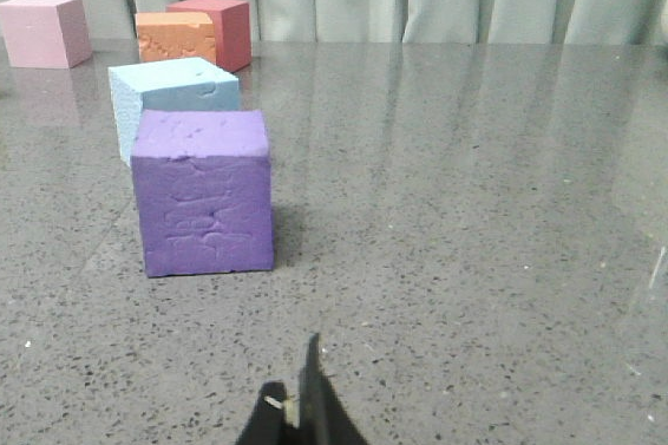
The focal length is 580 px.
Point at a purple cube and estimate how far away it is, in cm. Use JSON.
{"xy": [204, 190], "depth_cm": 25.0}
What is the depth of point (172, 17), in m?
0.511
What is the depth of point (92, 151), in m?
0.404
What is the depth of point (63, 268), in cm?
27.7
